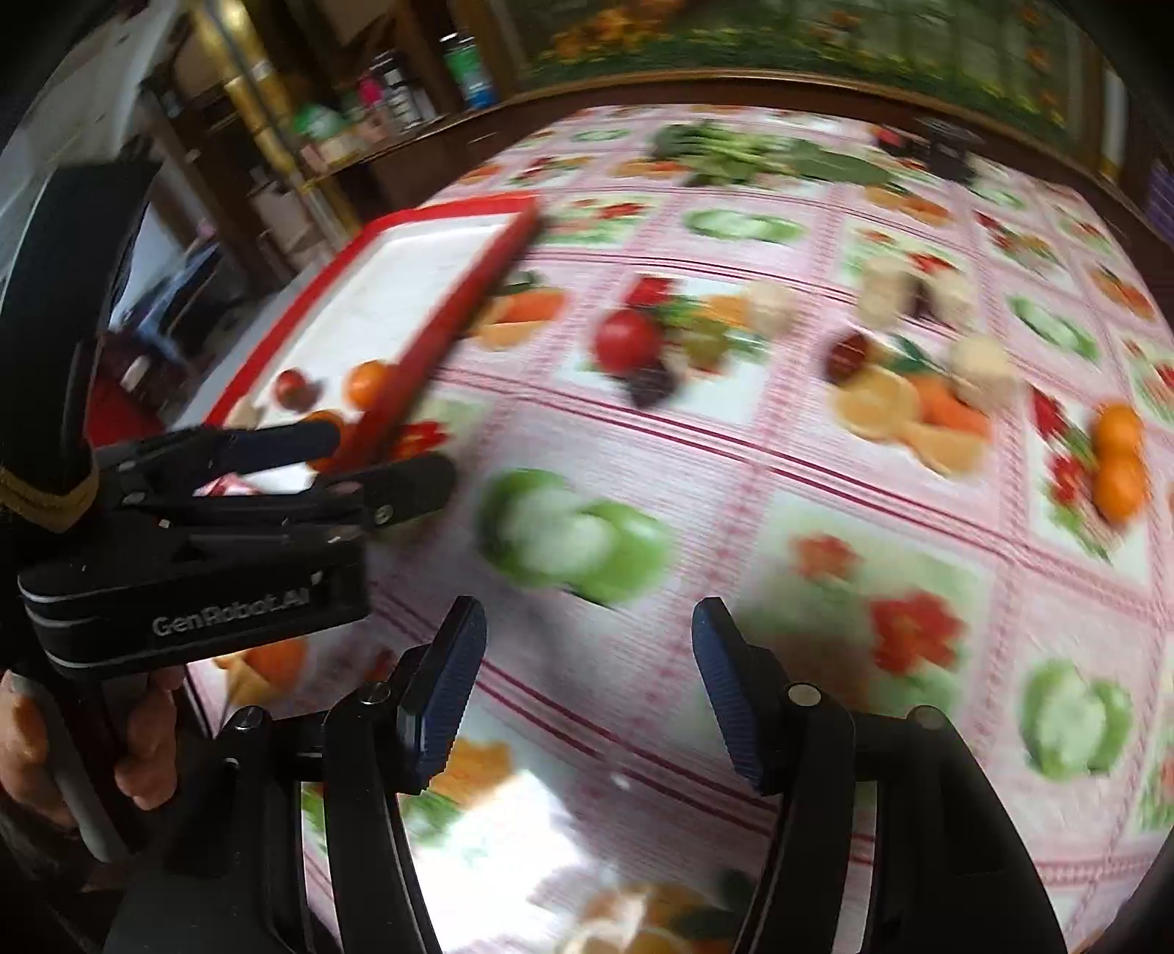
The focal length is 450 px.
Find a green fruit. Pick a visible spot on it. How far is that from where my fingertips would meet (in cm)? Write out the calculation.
Where the fingertips would meet: pixel (587, 613), depth ≈ 12.9 cm
Green fruit: pixel (642, 551), depth ≈ 16.4 cm
Ahead = object depth − fingertip depth = 16.4 − 12.9 = 3.5 cm
Right of the fingertips ≈ 2.0 cm
Down from the fingertips ≈ -1.4 cm
Distance = √(ahead² + right² + down²) = √(3.5² + 2.0² + (-1.4)²) = 4.3 cm
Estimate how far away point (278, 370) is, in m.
0.317
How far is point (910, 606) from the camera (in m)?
0.125
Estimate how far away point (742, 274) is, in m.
0.231
